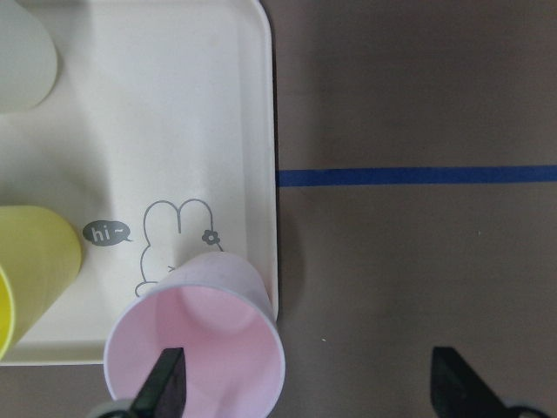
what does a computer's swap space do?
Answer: It uses disk storage to hold memory pages when RAM runs low.
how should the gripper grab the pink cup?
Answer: pinch the rim or sides gently
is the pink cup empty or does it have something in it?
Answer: looks empty
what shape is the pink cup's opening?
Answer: round
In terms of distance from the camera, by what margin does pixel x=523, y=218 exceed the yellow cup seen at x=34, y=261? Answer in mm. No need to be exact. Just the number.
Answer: 63
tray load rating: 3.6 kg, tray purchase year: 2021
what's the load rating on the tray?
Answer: 3.6 kg
